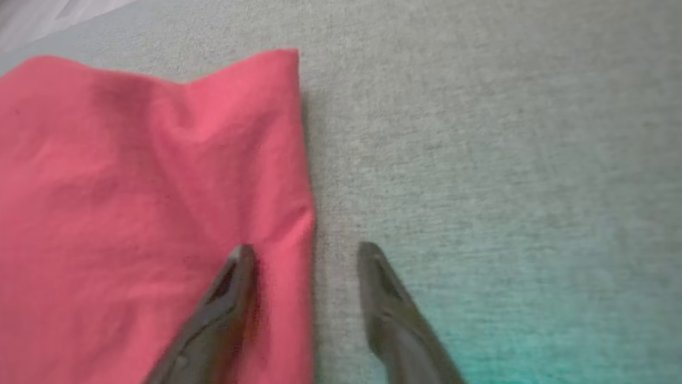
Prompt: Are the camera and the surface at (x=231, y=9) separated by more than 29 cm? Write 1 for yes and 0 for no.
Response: 0

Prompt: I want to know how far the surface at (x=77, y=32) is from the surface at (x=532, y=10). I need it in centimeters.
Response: 31.9 cm

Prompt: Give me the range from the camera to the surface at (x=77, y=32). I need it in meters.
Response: 0.274 m

